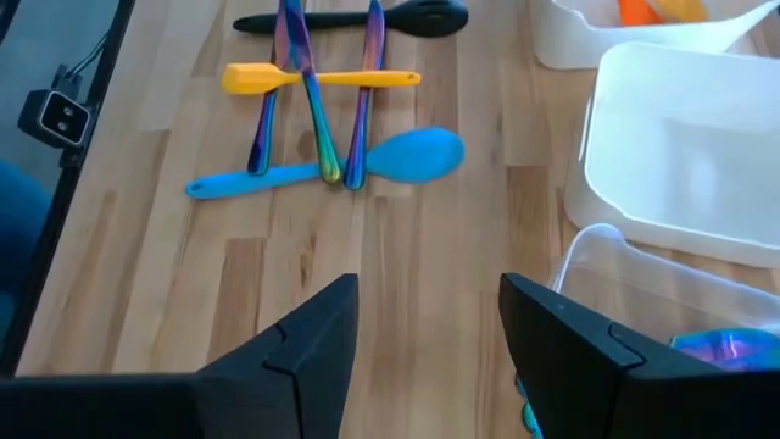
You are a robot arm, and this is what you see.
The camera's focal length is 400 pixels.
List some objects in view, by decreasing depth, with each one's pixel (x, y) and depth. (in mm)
iridescent metal knife: [374, 39], 423 mm
yellow spatula: [238, 78], 403 mm
iridescent metal knife: [257, 164], 382 mm
blue spoon: [413, 156], 378 mm
iridescent metal knife: [330, 172], 377 mm
white plastic bin: [679, 149], 355 mm
white plastic bin: [567, 34], 353 mm
clear plastic bin: [659, 299], 319 mm

